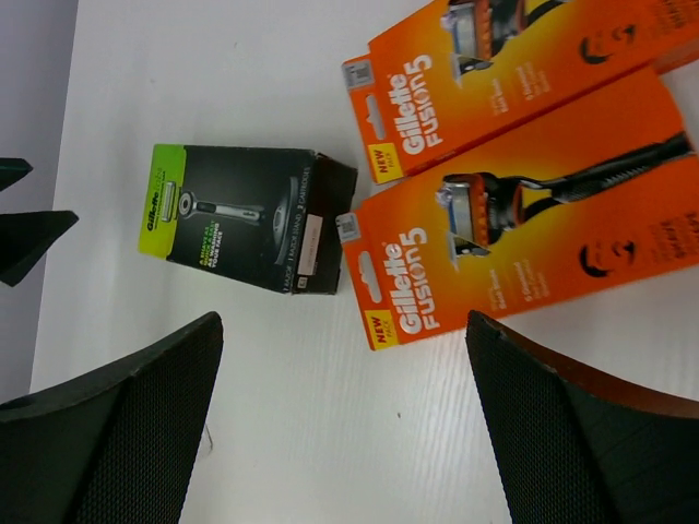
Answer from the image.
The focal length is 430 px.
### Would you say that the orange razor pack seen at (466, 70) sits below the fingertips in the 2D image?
No.

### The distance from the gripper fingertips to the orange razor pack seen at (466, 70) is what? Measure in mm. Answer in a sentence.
The Euclidean distance from the gripper fingertips to the orange razor pack seen at (466, 70) is 191 millimetres.

